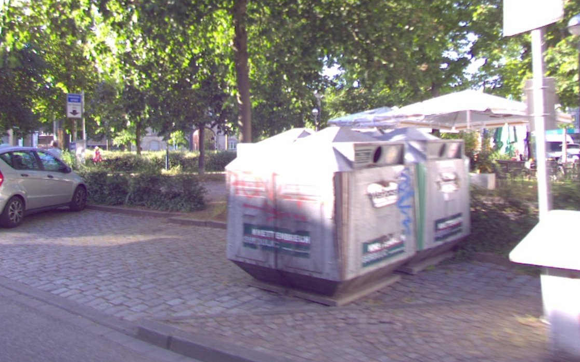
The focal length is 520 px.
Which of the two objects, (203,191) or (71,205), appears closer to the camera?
(203,191)

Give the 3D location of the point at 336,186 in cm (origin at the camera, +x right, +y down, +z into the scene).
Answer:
(41, 5, 461)

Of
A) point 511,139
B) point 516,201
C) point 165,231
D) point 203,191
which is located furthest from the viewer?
point 511,139

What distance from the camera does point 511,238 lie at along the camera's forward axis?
6.67m

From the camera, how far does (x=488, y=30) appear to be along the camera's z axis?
16.8 metres

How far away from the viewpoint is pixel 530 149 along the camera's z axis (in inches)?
1292

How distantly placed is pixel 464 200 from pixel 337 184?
2637mm

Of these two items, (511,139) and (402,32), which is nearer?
(402,32)

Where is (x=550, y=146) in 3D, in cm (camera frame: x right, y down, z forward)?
(1812, -242, 3758)

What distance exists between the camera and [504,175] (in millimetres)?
7193

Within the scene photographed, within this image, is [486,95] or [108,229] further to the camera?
[486,95]

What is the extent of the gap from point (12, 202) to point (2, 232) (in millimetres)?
567

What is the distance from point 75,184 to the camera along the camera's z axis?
1223 cm

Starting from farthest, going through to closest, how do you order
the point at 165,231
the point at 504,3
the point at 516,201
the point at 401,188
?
1. the point at 165,231
2. the point at 516,201
3. the point at 401,188
4. the point at 504,3

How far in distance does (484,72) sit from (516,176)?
13961 millimetres

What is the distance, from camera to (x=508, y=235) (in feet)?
22.1

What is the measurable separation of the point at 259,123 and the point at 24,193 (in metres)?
24.0

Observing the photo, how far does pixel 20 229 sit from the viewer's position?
32.5 ft

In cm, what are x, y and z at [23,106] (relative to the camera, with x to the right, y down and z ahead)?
(-1123, -305, 2103)

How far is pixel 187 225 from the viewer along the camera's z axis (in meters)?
9.72

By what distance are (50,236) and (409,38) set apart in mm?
7302

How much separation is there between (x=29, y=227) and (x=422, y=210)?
8.29 metres

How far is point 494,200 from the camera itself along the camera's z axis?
7.38 metres
